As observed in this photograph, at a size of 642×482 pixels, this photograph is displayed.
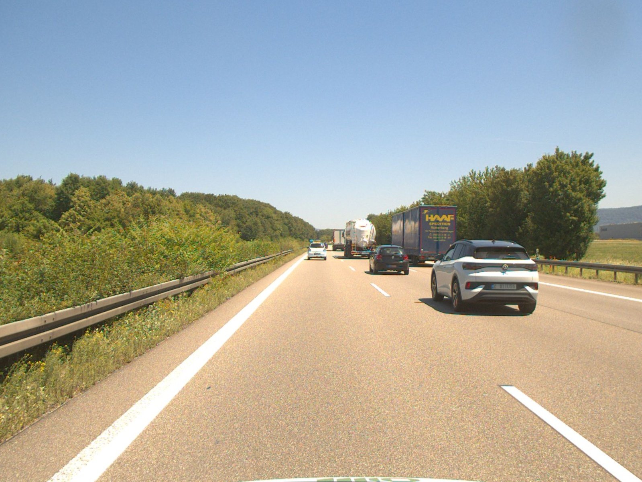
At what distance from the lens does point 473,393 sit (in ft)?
21.9

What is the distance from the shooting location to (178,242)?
1552 centimetres

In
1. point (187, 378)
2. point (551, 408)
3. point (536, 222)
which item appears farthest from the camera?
point (536, 222)

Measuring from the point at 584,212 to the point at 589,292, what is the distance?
29.8m

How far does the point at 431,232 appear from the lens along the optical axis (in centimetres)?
4271

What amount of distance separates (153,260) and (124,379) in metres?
5.84

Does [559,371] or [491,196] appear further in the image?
[491,196]

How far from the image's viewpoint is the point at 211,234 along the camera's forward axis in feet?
66.3

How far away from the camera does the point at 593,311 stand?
15058mm

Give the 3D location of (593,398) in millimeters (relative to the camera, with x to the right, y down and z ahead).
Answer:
(2714, 1496, 6405)

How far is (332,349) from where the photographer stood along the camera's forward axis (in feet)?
30.9

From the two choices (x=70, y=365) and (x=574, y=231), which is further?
(x=574, y=231)

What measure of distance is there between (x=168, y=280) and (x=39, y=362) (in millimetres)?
5576

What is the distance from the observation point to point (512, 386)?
698cm

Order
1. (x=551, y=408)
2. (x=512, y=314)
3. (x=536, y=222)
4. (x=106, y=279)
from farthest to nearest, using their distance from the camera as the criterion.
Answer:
(x=536, y=222) → (x=512, y=314) → (x=106, y=279) → (x=551, y=408)

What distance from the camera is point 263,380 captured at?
7308 mm

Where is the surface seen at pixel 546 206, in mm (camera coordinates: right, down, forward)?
(17614, -2569, 50181)

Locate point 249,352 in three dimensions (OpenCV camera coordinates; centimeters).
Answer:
(-99, 147, 901)

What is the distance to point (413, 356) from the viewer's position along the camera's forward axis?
8.87 metres

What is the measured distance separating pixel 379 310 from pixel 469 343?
5008mm

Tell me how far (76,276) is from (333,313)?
6.17m

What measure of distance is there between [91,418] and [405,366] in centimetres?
389

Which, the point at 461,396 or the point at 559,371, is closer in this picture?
the point at 461,396
